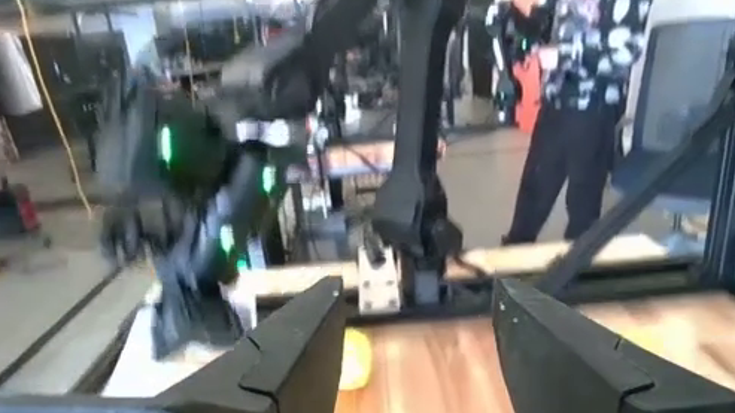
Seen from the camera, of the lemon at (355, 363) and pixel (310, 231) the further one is pixel (310, 231).
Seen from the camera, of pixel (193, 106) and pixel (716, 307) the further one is pixel (716, 307).
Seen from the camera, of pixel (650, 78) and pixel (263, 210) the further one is pixel (650, 78).
